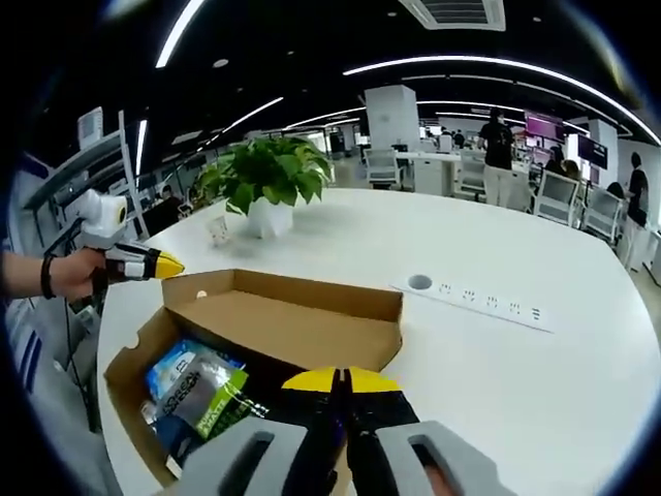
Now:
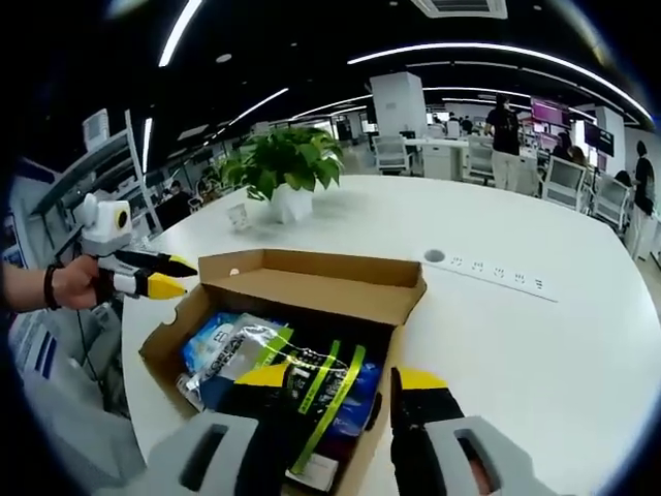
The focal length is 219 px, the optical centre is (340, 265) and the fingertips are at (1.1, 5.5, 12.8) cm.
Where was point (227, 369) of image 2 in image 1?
[181, 408]
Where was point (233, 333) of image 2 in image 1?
[191, 367]
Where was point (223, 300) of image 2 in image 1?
[187, 326]
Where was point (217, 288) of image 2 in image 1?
[178, 315]
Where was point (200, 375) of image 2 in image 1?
[158, 409]
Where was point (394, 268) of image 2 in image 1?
[374, 299]
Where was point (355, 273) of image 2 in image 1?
[332, 303]
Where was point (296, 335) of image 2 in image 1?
[250, 381]
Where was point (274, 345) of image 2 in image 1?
[228, 390]
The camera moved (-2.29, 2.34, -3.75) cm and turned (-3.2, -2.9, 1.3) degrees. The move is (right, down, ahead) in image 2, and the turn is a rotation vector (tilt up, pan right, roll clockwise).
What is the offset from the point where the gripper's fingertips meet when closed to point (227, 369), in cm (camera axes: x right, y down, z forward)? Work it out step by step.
Match in image 1: (181, 408)
Lens distortion: too large to triangulate
Depth by eye ≈ 18.2 cm
Right of the camera ≈ -11.4 cm
Down from the camera ≈ 10.4 cm
From the fingertips = (right, down, depth) - fingertips = (-11.4, 10.4, 18.2) - (1.1, 5.5, 12.8) = (-12.5, 4.9, 5.4) cm
Is that point where the fingertips would close? no
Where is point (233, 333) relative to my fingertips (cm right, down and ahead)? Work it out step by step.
Match in image 1: (191, 367)
Lens distortion: too large to triangulate
Depth by eye ≈ 22.4 cm
Right of the camera ≈ -12.3 cm
Down from the camera ≈ 7.8 cm
From the fingertips = (right, down, depth) - fingertips = (-12.3, 7.8, 22.4) - (1.1, 5.5, 12.8) = (-13.4, 2.3, 9.6) cm
Is that point where the fingertips would close? no
